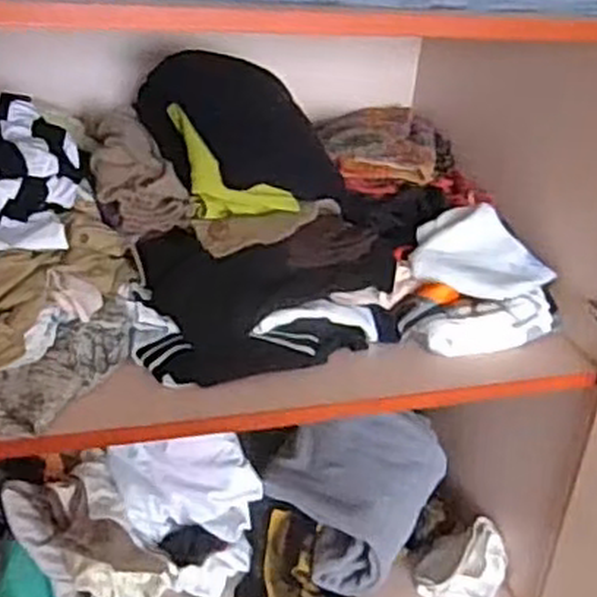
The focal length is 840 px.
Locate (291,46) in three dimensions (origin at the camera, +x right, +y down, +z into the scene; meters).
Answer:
(-0.013, -0.479, 1.563)

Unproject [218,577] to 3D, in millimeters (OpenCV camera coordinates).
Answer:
(-122, 416, 1303)

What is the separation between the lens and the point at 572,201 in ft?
3.813

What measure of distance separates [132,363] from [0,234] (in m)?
0.218

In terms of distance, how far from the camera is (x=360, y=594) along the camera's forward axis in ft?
4.285

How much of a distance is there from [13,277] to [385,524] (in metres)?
0.666

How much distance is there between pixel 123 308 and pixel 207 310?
0.099 metres

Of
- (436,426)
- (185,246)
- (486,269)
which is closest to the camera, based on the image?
(185,246)

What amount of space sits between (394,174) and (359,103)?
0.367 meters

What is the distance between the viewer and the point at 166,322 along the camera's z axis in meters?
0.998

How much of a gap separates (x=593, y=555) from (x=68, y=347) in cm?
76.4

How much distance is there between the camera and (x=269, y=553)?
4.440 ft

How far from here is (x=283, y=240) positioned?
1081 mm

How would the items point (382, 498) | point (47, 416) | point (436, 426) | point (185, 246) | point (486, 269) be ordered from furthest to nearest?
point (436, 426) > point (382, 498) > point (486, 269) > point (185, 246) > point (47, 416)

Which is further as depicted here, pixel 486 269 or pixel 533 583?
pixel 533 583

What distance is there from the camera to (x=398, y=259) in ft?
3.844

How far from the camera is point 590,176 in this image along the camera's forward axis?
1117 millimetres

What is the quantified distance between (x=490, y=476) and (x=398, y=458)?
0.180m

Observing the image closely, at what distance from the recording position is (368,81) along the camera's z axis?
1575 mm

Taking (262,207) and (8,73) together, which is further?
(8,73)

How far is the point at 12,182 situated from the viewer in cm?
97.7

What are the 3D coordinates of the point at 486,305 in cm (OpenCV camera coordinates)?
(24.6, 0.6, 112.7)
